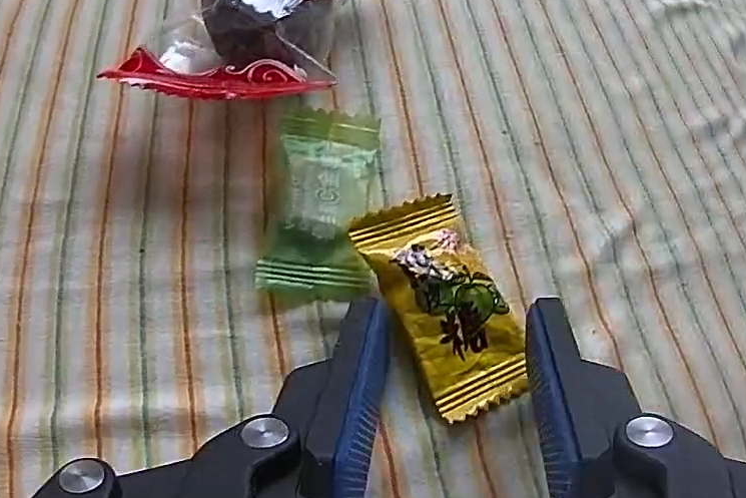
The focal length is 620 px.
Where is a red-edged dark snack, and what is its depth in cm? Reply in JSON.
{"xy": [258, 26], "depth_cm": 13.0}
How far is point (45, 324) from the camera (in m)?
0.10
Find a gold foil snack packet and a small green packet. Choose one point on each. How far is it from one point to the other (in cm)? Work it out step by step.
Gold foil snack packet: at (465, 334), depth ≈ 11.5 cm
Small green packet: at (325, 157), depth ≈ 13.8 cm
Difference in the image plane ≈ 4.6 cm
Depth difference = 13.8 - 11.5 = 2.3 cm
Distance = sqrt(difference in the image plane^2 + depth difference^2) = sqrt(4.6^2 + 2.3^2) = 5.1 cm
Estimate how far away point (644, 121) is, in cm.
18.1
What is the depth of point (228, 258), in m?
0.12
